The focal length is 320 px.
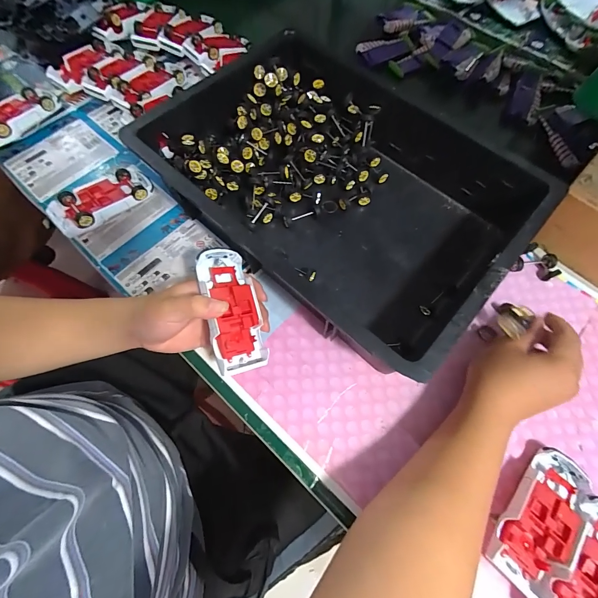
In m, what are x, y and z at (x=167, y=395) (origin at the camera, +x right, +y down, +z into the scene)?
(-0.201, 0.147, 0.481)

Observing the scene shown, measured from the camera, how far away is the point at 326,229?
1.441 feet

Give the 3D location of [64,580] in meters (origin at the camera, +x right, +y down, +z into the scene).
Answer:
(-0.154, 0.185, 0.208)

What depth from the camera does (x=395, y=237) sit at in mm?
437

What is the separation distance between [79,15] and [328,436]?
0.776m

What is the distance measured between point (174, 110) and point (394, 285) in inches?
14.10

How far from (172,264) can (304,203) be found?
200 mm

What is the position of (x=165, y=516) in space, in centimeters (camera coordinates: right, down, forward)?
(-13.6, 22.1, 32.1)

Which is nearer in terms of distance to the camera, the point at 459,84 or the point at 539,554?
the point at 539,554

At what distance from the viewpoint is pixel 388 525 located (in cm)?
25.6

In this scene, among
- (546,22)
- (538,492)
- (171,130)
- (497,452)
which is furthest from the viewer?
(546,22)

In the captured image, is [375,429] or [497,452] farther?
[375,429]

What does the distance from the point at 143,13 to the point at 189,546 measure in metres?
0.847

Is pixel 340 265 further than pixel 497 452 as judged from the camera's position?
Yes

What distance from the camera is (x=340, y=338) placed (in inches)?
15.22

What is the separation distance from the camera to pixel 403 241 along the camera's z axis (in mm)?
435

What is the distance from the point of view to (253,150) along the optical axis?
17.78 inches

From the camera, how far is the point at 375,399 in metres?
0.361

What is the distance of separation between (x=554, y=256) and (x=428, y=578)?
0.397 metres

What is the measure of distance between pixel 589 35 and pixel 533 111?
224 millimetres

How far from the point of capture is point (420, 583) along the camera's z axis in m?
0.222

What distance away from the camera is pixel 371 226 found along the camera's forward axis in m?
0.444

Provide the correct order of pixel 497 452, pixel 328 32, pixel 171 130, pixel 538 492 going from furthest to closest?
pixel 328 32 → pixel 171 130 → pixel 538 492 → pixel 497 452
